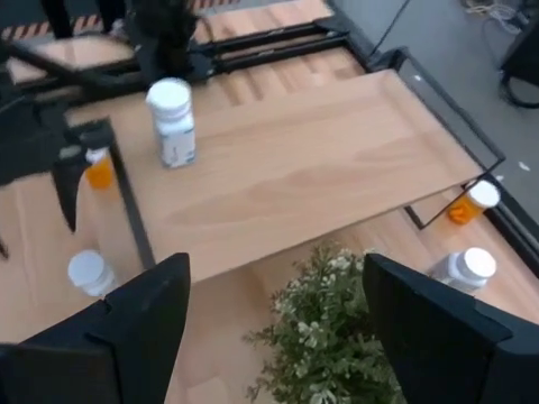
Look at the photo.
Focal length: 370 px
end effector tip to the white bottle @ (x=167, y=95) distance	0.276 m.
